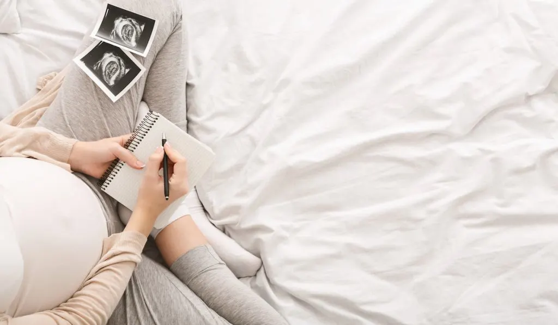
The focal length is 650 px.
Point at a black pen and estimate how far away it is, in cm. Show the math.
Pixel: (165, 169)
Endpoints: (164, 132), (167, 200)
Size in pixels = √((167 − 164)² + (200 − 132)²) = 68 px
True size ≈ 12.1 cm
Distance = focal length × true size ÷ size in pixels = 650 × 12.1 ÷ 68 = 115.7 cm
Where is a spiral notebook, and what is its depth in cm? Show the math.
Pixel: (142, 149)
Endpoints: (108, 193), (191, 136)
Size in pixels = √((191 − 108)² + (193 − 136)²) = 101 px
True size ≈ 19.2 cm
Distance = focal length × true size ÷ size in pixels = 650 × 19.2 ÷ 101 = 123.6 cm
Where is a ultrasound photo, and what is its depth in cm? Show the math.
Pixel: (110, 68)
Endpoints: (82, 52), (135, 83)
Size in pixels = √((135 − 82)² + (83 − 52)²) = 61 px
True size ≈ 12.3 cm
Distance = focal length × true size ÷ size in pixels = 650 × 12.3 ÷ 61 = 131.1 cm
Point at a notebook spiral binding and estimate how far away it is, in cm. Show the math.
Pixel: (129, 146)
Endpoints: (100, 187), (155, 112)
Size in pixels = √((155 − 100)² + (187 − 112)²) = 93 px
True size ≈ 17.6 cm
Distance = focal length × true size ÷ size in pixels = 650 × 17.6 ÷ 93 = 123.0 cm
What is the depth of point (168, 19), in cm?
133.5
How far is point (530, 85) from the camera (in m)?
1.249
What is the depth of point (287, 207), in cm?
128.7
